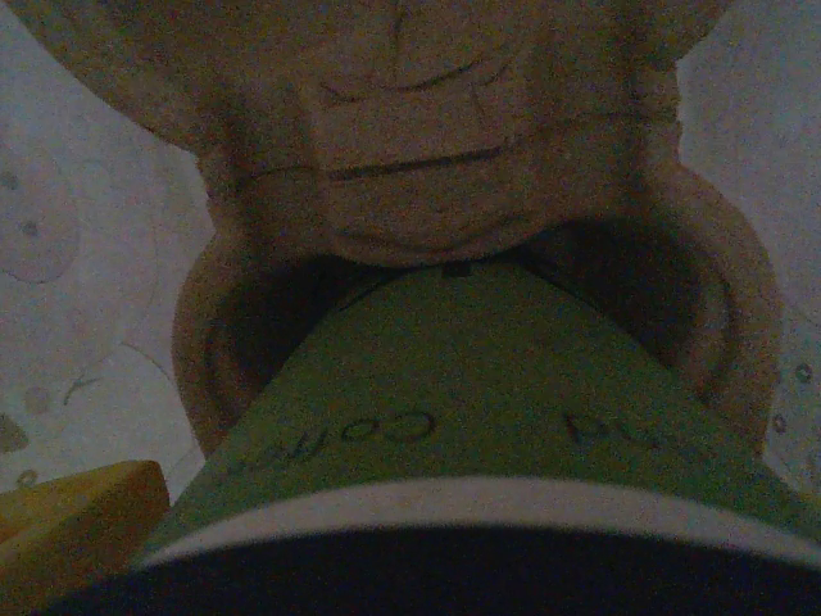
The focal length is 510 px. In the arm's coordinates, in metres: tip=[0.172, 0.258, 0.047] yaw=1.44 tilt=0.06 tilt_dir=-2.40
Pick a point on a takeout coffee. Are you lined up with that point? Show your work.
Takeout coffee: at (473, 372)
Spot straight below the gripper: (422, 373)
Offset right in the picture: about 0.008 m
Offset up in the picture: about 0.037 m
Picture right, in the arm's axes = (cos(yaw), sin(yaw)) = (cos(1.44), sin(1.44)) = (0.130, 0.991)
Picture up, in the arm's axes = (-sin(yaw), cos(yaw)) = (-0.991, 0.130)
Move = offset right * picture right + offset up * picture up = 0.008 * (0.130, 0.991) + 0.037 * (-0.991, 0.130) = (-0.036, 0.013) m
Target = tip + move = (0.172, 0.258) + (-0.036, 0.013) = (0.136, 0.271) m
Distance to move = sqrt((-0.036)^2 + 0.013^2) = 0.038 m
Lined up (within 0.02 m)? 0.038 >= 0.02, so no
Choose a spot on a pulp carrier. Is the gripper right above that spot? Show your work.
Pulp carrier: at (423, 141)
Spot straight below the gripper: (422, 373)
Offset right in the picture: about 0.001 m
Offset up in the picture: about 0.061 m
Picture right, in the arm's axes = (cos(yaw), sin(yaw)) = (cos(1.44), sin(1.44)) = (0.130, 0.991)
Picture up, in the arm's axes = (-sin(yaw), cos(yaw)) = (-0.991, 0.130)
Move = offset right * picture right + offset up * picture up = 0.001 * (0.130, 0.991) + 0.061 * (-0.991, 0.130) = (-0.060, 0.009) m
Target = tip + move = (0.172, 0.258) + (-0.060, 0.009) = (0.112, 0.267) m
Distance to move = sqrt((-0.060)^2 + 0.009^2) = 0.061 m
Lined up (within 0.02 m)? 0.061 >= 0.02, so no
